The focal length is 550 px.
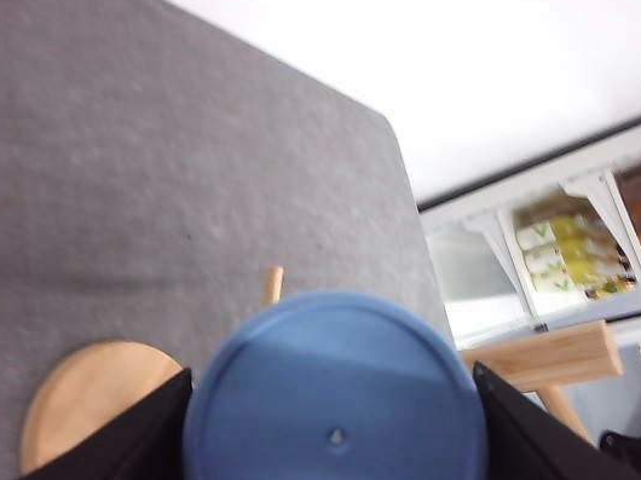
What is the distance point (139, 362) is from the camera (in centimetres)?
43.9

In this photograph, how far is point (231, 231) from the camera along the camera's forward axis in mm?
599

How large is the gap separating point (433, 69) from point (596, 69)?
0.389m

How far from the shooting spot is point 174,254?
522 millimetres

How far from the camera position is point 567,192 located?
155.3 centimetres

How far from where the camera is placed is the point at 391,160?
1.029 meters

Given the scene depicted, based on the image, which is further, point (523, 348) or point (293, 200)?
point (293, 200)

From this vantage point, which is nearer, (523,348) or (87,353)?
(523,348)

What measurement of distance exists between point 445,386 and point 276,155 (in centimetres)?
63.6

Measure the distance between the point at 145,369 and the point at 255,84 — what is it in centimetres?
43.1

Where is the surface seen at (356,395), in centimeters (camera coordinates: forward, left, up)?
(9.9, -0.6, -2.8)

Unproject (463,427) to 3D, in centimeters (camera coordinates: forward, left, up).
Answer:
(10.0, -2.6, -3.5)

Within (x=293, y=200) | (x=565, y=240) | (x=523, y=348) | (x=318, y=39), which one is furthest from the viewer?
(x=565, y=240)

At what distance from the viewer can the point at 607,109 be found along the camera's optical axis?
1.317 meters

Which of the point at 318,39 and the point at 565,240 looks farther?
the point at 565,240

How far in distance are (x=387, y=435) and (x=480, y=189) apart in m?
1.571

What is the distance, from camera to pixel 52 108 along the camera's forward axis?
0.468 m

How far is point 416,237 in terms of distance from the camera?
99.9 centimetres

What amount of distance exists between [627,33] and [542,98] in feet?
0.682

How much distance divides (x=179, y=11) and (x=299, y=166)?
236 millimetres

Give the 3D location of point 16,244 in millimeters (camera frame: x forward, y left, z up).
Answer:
(404, 219, -4)

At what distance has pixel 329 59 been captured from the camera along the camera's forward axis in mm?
849

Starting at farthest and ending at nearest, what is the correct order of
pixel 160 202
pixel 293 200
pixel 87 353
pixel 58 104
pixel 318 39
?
pixel 318 39 → pixel 293 200 → pixel 160 202 → pixel 58 104 → pixel 87 353
